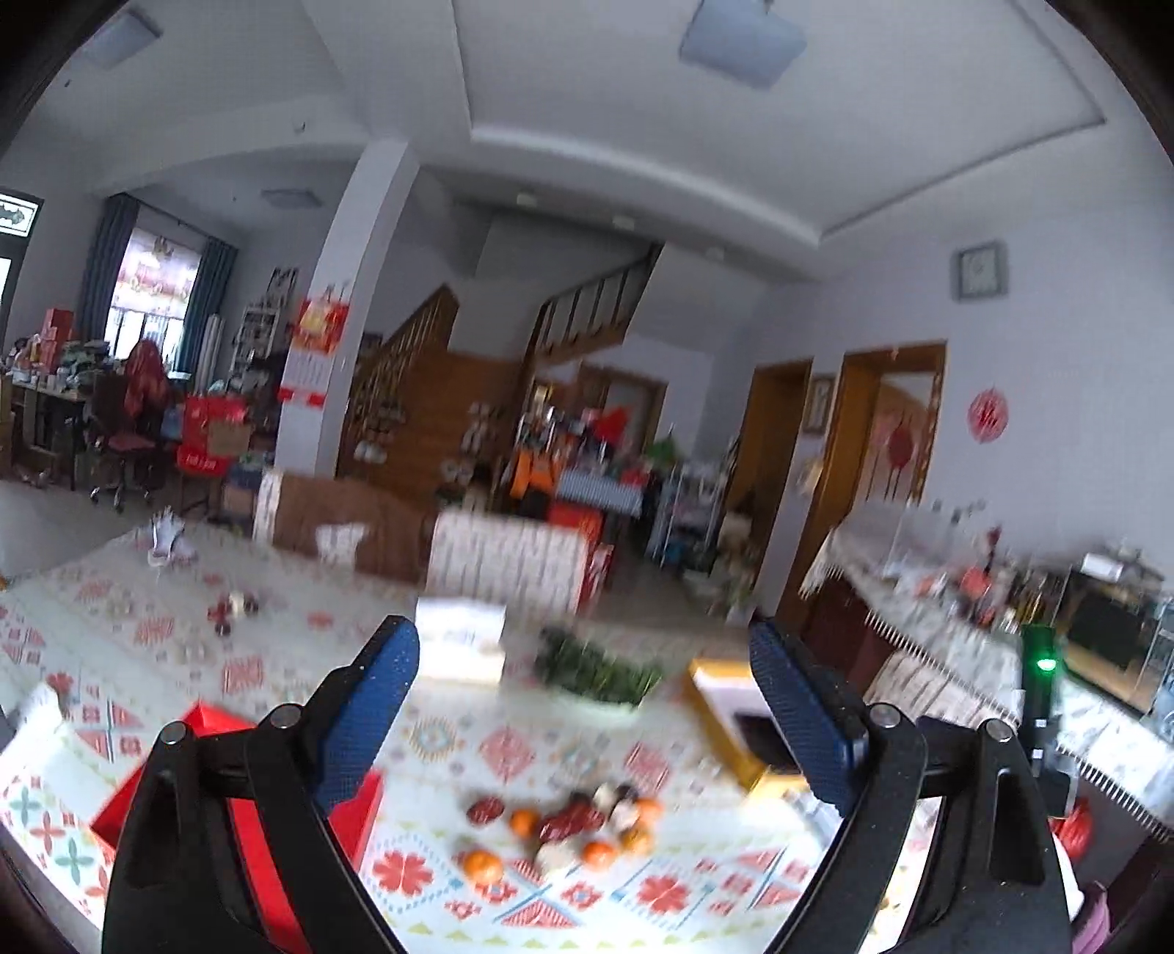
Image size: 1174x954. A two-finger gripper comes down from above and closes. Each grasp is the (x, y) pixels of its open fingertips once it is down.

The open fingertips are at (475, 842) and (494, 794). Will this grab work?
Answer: Yes

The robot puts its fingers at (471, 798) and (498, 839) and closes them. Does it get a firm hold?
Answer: Yes

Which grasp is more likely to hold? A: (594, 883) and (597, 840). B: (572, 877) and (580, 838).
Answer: A

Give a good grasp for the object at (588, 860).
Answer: [[592, 886], [601, 837]]

